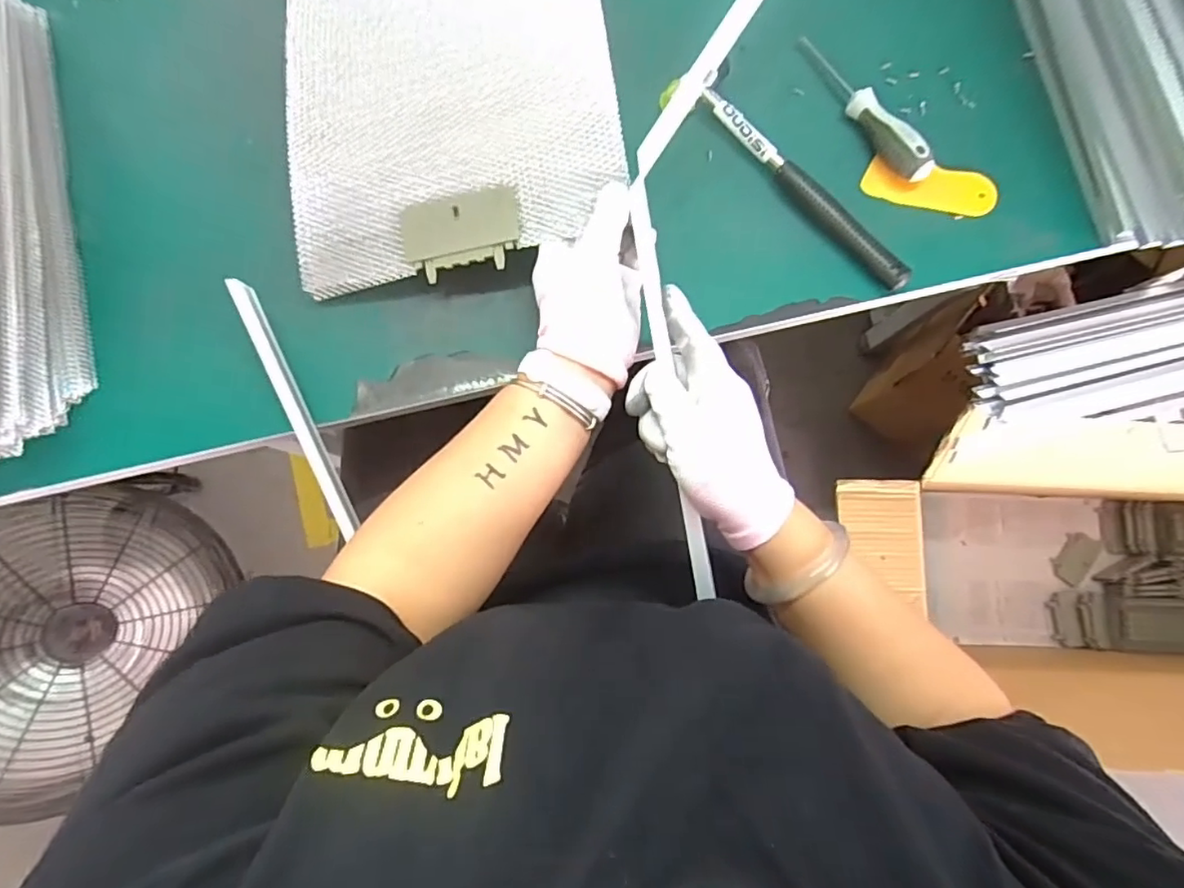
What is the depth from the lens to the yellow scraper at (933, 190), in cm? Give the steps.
Opposite edges: (861, 178), (998, 200)
Physical size across the line of sight ≈ 11.6 cm
Apparent size = sqrt((998 - 861)^2 + (200 - 178)^2) = 139 px
Focal length ≈ 600 px
Depth = focal length * physical size / apparent size = 600 * 11.6 / 139 = 50.1 cm
